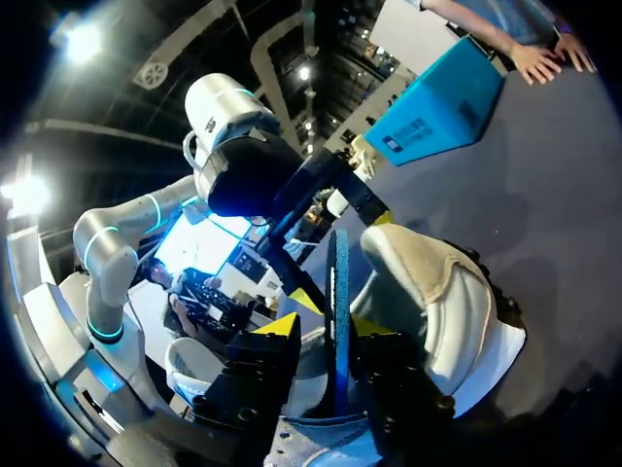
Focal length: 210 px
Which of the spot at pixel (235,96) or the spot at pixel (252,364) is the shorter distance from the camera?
spot at pixel (252,364)
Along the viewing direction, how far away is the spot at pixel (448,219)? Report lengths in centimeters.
23.3
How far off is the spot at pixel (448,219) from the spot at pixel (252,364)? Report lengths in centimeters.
26.4
